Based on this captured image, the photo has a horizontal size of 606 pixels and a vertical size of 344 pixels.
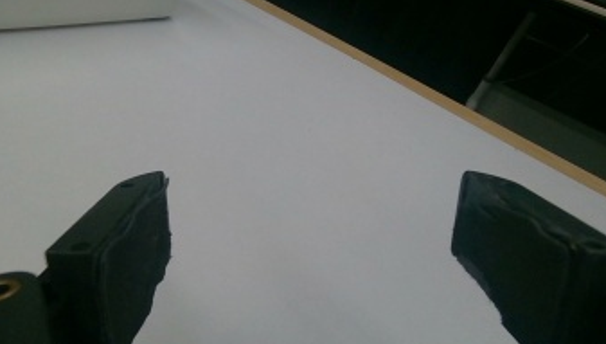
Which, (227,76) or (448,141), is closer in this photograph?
(227,76)

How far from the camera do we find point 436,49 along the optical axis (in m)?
1.794

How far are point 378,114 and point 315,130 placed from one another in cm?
8.5

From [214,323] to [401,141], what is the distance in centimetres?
23.5

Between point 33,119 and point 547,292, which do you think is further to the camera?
point 33,119

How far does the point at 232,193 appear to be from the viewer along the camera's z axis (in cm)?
22.9

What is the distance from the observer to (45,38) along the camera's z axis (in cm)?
29.5

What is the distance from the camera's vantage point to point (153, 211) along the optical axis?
0.083 metres

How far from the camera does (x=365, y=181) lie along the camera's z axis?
0.281 meters

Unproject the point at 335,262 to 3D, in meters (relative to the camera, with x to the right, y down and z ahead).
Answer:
(0.017, 0.049, 0.214)

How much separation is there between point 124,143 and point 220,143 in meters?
0.061

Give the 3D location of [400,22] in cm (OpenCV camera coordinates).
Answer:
(43.2, -67.0, 177.5)

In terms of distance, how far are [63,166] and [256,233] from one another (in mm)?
111

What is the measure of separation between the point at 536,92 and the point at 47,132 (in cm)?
186.2

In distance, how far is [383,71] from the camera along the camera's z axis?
52.1 cm

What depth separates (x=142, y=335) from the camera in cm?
15.1

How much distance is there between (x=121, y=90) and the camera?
0.898ft

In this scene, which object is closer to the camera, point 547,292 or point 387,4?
point 547,292

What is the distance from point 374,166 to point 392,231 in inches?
2.58

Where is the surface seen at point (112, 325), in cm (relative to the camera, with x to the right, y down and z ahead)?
(-3.3, 2.6, 6.5)

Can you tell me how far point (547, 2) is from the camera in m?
0.961

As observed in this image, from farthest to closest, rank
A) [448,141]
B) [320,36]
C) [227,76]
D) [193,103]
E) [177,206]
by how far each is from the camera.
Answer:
[320,36]
[448,141]
[227,76]
[193,103]
[177,206]

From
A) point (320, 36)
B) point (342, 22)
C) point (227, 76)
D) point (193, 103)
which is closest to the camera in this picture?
point (193, 103)
